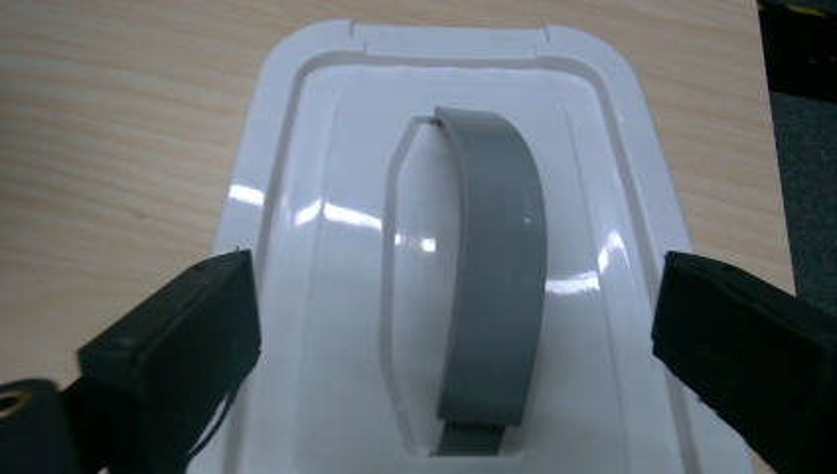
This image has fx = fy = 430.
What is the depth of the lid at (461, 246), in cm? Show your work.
True span ≈ 17.4 cm
Opposite edges: (216, 246), (689, 246)
Apparent span = 689 − 216 = 473 px
Distance from the camera = focal length × true span ÷ apparent span = 430 × 17.4 ÷ 473 = 15.8 cm
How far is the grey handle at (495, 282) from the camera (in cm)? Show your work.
True span ≈ 2.4 cm
Opposite edges: (456, 282), (543, 282)
Apparent span = 543 − 456 = 87 px
Distance from the camera = focal length × true span ÷ apparent span = 430 × 2.4 ÷ 87 = 11.9 cm
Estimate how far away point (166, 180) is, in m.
0.176
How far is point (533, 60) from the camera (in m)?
0.199
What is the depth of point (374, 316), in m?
0.151
